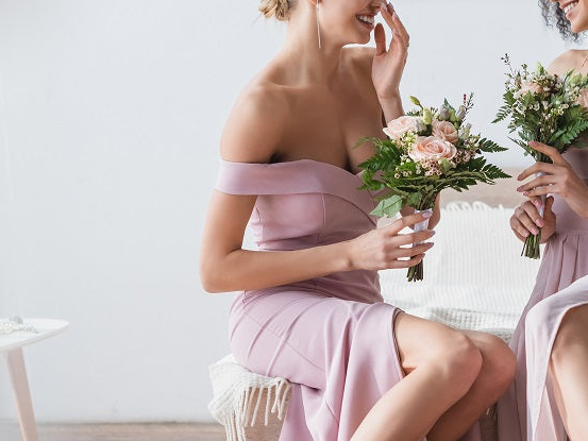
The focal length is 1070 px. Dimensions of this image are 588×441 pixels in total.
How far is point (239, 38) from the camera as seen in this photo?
334 cm

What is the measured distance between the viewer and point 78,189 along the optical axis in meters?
3.35

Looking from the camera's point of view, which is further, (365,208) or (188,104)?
(188,104)

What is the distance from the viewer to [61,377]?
3348mm

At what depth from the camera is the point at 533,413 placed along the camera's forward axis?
1670 mm

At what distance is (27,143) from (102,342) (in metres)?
0.66

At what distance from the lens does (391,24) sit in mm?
2010

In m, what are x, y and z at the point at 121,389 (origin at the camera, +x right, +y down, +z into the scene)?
(-0.54, 0.53, 3.36)

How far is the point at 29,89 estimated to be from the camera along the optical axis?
10.8 feet

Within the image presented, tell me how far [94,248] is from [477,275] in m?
1.20

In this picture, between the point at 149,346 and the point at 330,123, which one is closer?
the point at 330,123

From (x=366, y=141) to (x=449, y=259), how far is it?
1.09m

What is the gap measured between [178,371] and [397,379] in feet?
5.74

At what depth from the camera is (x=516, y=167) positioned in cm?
328

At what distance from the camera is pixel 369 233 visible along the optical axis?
1789mm

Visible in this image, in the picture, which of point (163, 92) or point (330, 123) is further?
point (163, 92)

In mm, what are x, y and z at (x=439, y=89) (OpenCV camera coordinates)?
(453, -407, 3309)

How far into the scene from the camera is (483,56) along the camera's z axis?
10.8ft

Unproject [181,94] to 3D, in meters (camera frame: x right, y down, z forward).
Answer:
(-0.35, -0.40, 3.34)

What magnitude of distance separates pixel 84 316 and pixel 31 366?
0.23 metres

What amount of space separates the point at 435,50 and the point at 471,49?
0.37 feet
